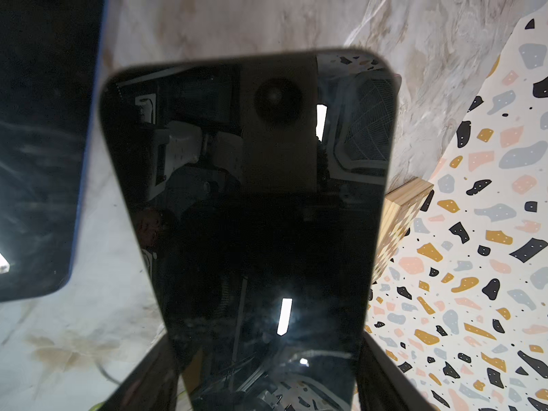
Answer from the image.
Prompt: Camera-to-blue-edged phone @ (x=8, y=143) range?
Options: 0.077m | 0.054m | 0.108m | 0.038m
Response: 0.077m

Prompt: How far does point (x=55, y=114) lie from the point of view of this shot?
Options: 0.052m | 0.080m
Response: 0.080m

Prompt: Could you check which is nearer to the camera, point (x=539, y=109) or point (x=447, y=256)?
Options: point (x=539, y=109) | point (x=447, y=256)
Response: point (x=539, y=109)

